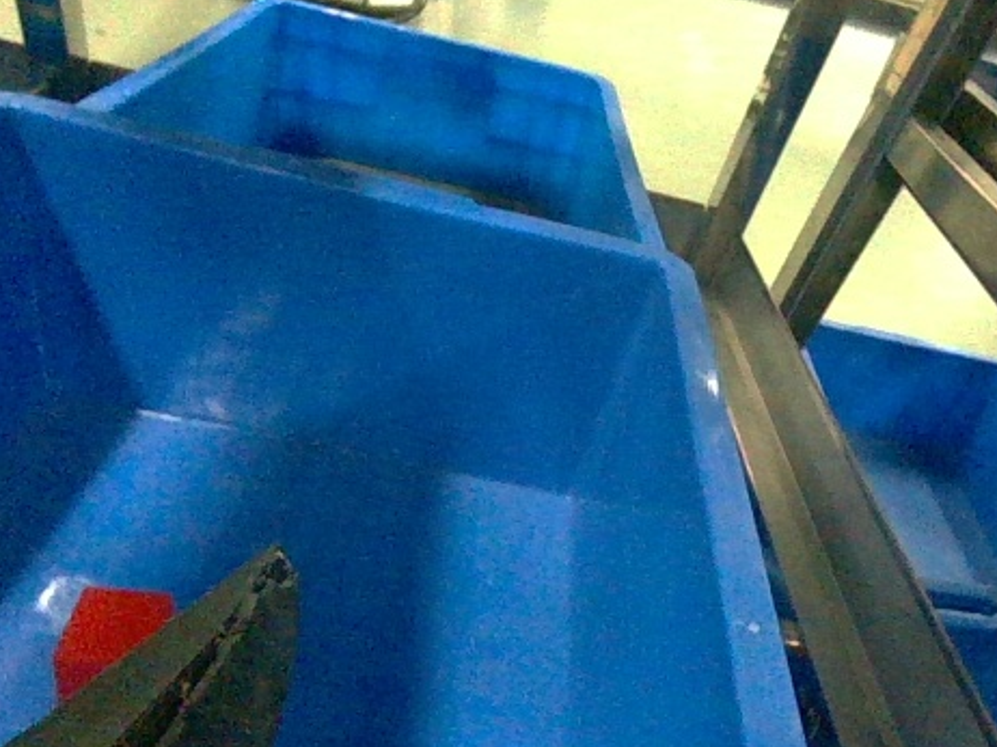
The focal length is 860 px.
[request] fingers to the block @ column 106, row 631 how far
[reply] 32.3 centimetres in a straight line.
